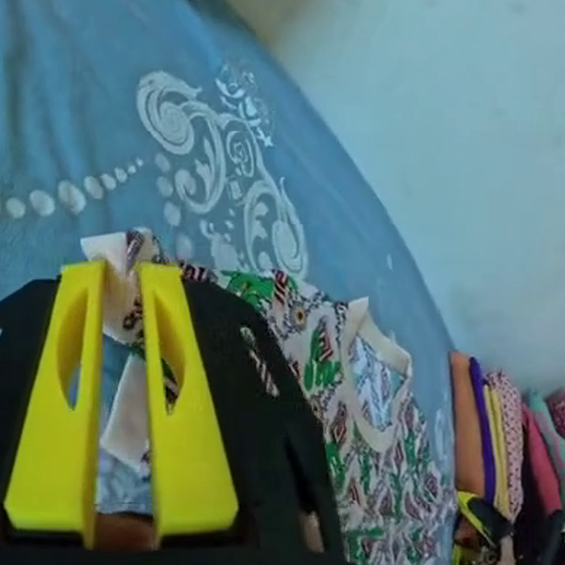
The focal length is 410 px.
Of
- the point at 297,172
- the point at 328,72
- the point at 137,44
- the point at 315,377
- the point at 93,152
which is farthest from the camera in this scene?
the point at 328,72

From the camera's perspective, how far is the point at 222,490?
0.219 ft

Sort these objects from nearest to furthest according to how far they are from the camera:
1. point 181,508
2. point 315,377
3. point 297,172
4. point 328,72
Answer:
point 181,508
point 315,377
point 297,172
point 328,72

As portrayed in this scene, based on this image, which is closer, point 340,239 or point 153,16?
point 153,16

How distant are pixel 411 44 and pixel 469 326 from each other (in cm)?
98.6

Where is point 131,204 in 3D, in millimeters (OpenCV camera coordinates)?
(-125, -67, 326)

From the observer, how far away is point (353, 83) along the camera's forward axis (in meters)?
0.829

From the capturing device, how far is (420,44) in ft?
2.467

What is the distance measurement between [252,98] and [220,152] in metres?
0.183

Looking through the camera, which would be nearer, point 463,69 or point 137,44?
point 137,44

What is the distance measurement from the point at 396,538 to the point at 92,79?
2.672 ft

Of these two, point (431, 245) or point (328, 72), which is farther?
point (431, 245)

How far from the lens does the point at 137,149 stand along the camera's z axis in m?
0.355

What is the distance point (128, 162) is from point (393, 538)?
714 mm

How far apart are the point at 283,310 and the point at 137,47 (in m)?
0.343

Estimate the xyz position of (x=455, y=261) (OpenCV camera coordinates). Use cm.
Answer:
(51.2, -5.9, 119.6)

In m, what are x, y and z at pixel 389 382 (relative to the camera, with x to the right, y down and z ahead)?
(0.197, 0.171, 0.731)

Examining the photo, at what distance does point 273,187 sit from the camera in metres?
0.563

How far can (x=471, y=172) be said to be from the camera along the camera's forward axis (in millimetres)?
970

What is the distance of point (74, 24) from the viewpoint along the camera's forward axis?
1.077ft

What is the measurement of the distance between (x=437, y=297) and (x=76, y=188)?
4.065 feet

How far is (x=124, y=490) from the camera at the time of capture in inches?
9.32

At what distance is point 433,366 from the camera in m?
1.079
